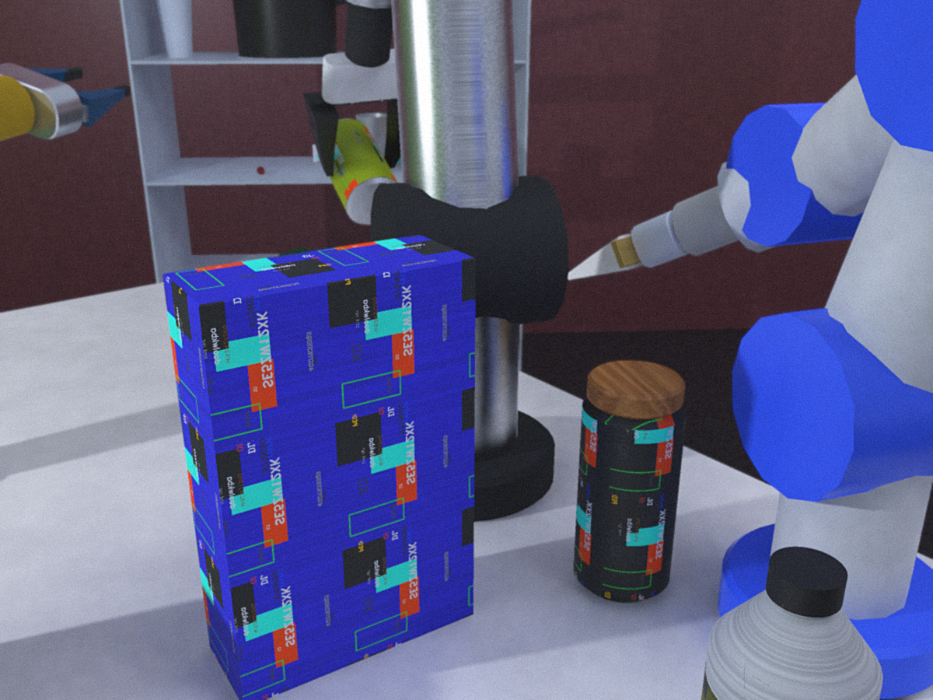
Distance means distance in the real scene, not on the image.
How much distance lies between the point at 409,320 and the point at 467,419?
76 mm

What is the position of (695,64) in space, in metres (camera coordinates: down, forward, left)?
(-0.824, 2.590, -0.662)

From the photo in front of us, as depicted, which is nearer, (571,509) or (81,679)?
(81,679)

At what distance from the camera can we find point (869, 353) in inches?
17.42

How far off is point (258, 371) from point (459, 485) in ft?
0.491

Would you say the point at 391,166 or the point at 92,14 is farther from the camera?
the point at 92,14

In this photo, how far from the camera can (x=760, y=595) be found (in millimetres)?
380

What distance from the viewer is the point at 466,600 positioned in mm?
553

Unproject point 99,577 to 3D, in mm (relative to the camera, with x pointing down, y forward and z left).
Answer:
(151, 596, 244)

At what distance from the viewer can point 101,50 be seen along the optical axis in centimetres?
246.6

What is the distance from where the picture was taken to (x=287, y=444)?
449mm

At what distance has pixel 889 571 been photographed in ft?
1.617

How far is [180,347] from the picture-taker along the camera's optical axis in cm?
44.5

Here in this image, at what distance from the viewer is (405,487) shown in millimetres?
499

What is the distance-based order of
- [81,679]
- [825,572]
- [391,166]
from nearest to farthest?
[825,572], [81,679], [391,166]

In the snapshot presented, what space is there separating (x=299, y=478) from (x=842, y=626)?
26.0 cm

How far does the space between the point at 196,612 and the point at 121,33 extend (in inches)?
90.16
